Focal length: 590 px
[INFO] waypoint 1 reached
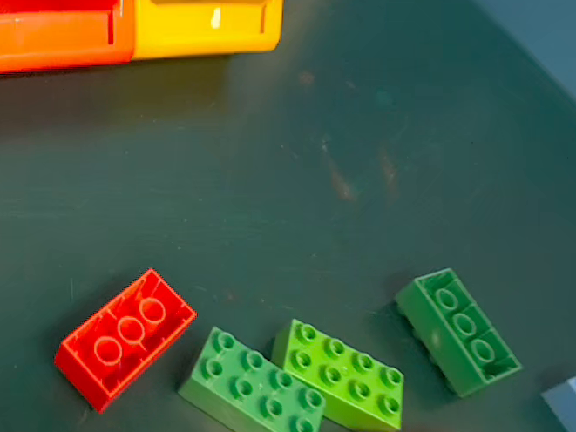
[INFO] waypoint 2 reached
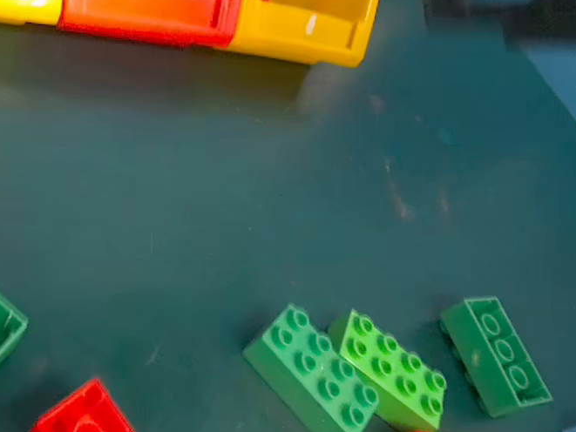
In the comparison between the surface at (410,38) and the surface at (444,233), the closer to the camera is the surface at (444,233).
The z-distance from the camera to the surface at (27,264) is 10 inches.
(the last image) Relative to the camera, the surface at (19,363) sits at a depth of 9 inches.
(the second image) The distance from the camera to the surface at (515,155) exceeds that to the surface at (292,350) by 12 inches.
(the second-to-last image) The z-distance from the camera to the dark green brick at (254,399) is 11 inches.
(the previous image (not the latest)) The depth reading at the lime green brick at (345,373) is 12 inches.
